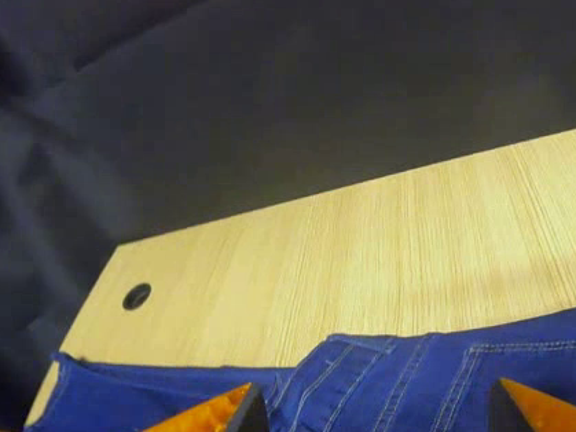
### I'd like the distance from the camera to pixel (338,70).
43.0 centimeters.

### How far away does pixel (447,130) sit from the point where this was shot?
46.7 centimeters.

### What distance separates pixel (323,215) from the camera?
55.2 centimeters.

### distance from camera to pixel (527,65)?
37.9 centimeters.

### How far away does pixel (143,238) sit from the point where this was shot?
72.3 centimeters.

